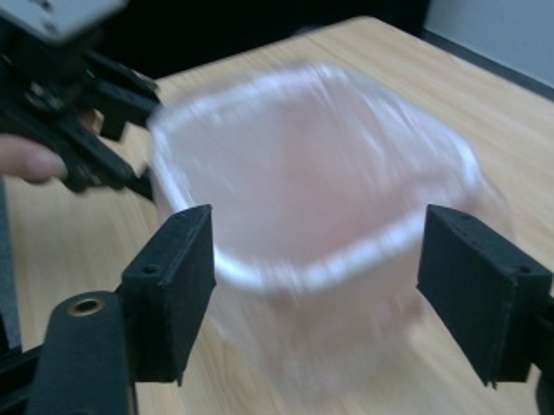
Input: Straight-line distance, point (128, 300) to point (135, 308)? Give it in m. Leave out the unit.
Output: 0.002
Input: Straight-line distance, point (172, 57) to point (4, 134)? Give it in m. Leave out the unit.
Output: 1.049
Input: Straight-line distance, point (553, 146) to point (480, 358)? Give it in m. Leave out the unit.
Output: 0.417
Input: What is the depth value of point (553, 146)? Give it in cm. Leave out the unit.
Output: 39.2
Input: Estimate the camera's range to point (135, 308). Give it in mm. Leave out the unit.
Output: 70
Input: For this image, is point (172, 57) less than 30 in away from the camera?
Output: no
